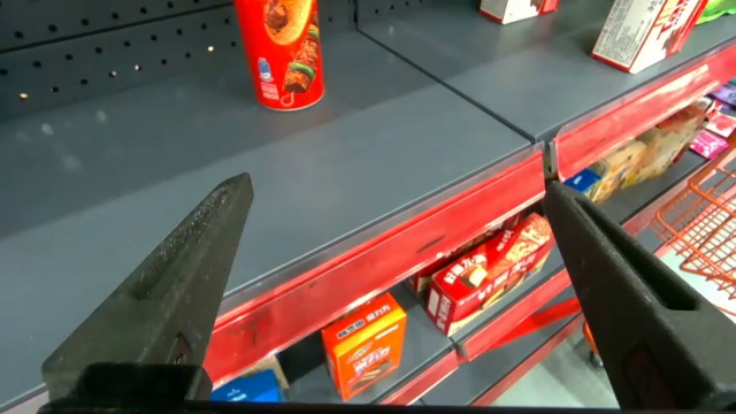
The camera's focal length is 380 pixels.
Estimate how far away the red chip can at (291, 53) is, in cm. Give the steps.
Physical span ≈ 6.3 cm
Edges: (247, 56), (321, 51)
Apparent span = sqrt((321 - 247)^2 + (56 - 51)^2) = 74 px
Depth = focal length * physical span / apparent span = 380 * 6.3 / 74 = 32.4 cm
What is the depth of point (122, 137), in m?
0.331
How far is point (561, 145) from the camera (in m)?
0.329
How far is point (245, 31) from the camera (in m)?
0.305
